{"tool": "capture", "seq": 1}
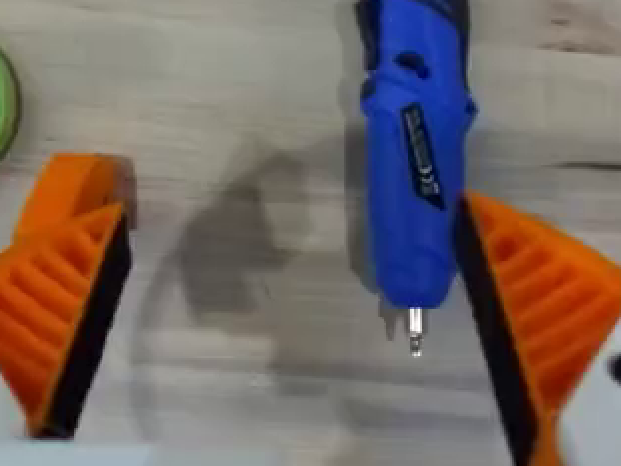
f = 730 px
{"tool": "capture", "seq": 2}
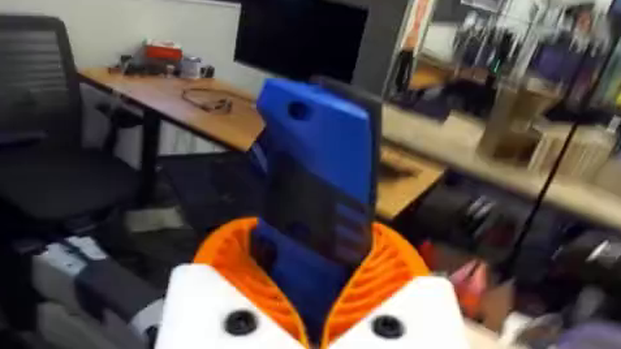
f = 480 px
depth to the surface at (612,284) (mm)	2184
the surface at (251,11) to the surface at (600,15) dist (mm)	4122
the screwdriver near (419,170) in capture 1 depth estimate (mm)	337
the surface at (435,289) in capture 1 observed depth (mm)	345
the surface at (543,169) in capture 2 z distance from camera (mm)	2090
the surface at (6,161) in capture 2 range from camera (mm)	1609
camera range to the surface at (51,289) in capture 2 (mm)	495
